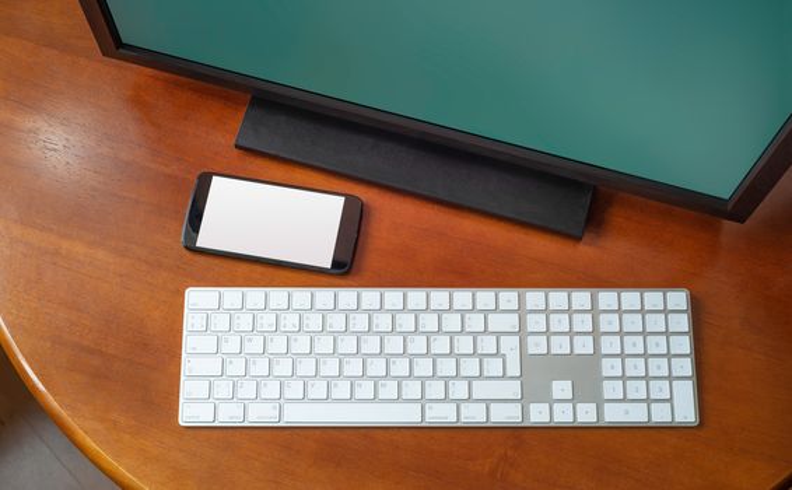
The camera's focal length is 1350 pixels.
longest dimension the silver keyboard frame
(A) 75.1 centimetres (B) 41.8 centimetres
B

Do you know how wide the black smartphone near 273,223 is?
(A) 10.9 centimetres (B) 4.0 centimetres (C) 17.9 centimetres (D) 6.6 centimetres
D

The function key row near 427,298: how long?
(A) 41.1 centimetres (B) 79.9 centimetres
A

Compute the depth of the keyboard key near 353,413 in camera coordinates.
(A) 165.0 centimetres (B) 108.6 centimetres
B

What is the longest measurement of the keyboard key near 353,413?
(A) 7.2 centimetres (B) 11.2 centimetres (C) 26.9 centimetres (D) 17.3 centimetres
B

